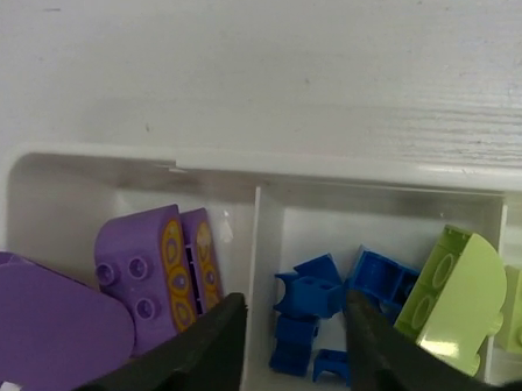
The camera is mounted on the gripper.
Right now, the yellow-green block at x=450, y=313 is 5.0 centimeters from the gripper tips.
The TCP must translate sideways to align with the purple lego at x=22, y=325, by 9.0 centimeters to the left.
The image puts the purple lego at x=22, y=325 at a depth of 15.0 centimeters.
